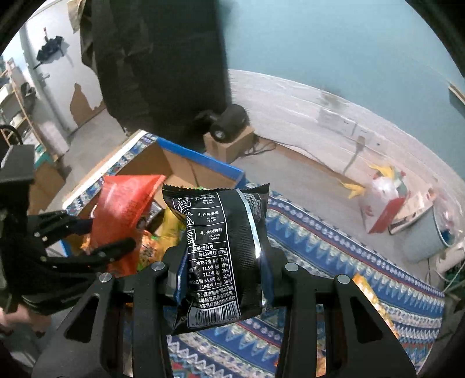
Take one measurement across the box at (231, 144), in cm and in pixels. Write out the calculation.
True size ≈ 26.9 cm
Edge pixels: (206, 149), (253, 141)
Size in pixels = √((253 − 206)² + (149 − 141)²) = 48 px
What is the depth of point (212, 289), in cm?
8.1
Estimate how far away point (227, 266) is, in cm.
8.8
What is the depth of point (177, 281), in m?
0.07
